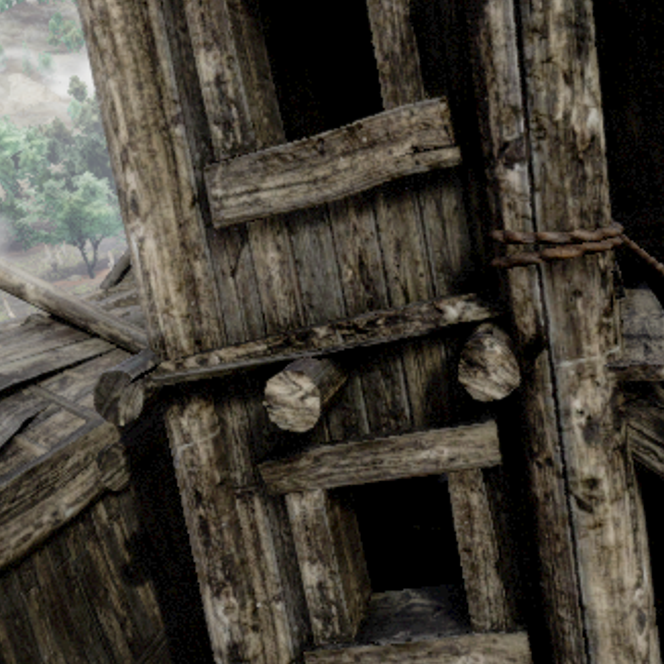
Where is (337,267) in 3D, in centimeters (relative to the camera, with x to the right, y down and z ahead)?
(4, -34, 345)

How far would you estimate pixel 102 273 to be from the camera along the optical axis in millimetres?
67000

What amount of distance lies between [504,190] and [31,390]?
25.3ft

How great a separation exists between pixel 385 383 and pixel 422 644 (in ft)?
5.02

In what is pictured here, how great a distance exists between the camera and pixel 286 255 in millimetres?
3522

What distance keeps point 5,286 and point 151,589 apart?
5251 mm

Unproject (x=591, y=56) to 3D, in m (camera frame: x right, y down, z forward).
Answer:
(1.10, -1.16, 2.65)

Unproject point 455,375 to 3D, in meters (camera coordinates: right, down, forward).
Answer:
(0.66, 0.23, 3.37)

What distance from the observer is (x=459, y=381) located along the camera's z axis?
133 inches

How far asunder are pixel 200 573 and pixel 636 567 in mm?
2531

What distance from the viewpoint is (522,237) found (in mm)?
2792

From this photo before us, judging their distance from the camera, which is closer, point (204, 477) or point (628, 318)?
point (628, 318)

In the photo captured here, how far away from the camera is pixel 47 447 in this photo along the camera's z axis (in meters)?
8.06

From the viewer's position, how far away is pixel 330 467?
3.63 m

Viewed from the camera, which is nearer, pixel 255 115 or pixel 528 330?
pixel 528 330

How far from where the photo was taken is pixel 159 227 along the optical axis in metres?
3.66

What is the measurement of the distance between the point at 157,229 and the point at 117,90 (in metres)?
0.73

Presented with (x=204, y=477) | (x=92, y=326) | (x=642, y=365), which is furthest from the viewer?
(x=92, y=326)

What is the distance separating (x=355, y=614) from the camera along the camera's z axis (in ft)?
12.8

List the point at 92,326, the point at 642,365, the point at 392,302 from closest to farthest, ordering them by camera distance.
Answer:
the point at 642,365 → the point at 392,302 → the point at 92,326

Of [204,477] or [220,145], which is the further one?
[204,477]

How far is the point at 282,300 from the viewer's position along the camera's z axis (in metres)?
3.58

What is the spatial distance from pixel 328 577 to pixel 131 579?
18.5ft
